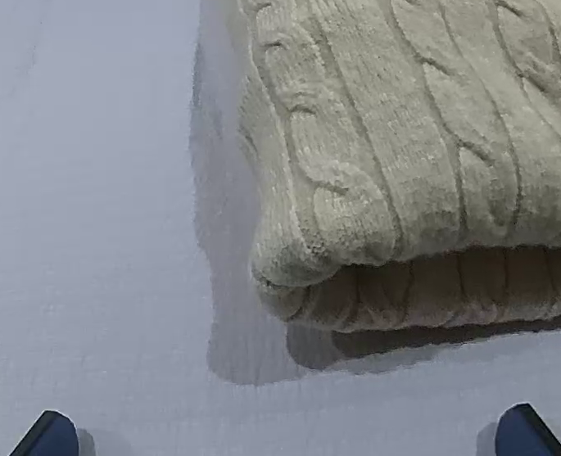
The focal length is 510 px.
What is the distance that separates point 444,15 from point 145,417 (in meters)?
0.12

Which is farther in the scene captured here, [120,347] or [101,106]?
[101,106]

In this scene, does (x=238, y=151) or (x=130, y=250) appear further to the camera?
(x=238, y=151)

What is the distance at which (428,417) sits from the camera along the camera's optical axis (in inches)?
4.39

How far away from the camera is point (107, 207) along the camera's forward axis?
15.1 cm

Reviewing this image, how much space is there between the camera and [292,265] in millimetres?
92

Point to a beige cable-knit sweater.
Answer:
(528, 116)

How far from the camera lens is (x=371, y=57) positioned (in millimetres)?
97

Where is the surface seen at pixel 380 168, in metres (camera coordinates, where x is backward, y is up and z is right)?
(-0.090, 0.011, 0.018)

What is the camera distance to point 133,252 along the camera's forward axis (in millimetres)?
141

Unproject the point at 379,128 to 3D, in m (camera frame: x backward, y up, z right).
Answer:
(-0.093, 0.019, 0.019)

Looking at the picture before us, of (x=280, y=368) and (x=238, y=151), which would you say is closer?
(x=280, y=368)

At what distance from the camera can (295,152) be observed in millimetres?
95

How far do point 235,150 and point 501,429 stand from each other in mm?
115

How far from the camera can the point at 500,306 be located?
11.7 cm

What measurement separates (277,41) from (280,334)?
0.07 m

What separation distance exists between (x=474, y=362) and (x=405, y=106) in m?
0.07

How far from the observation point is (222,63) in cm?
19.3
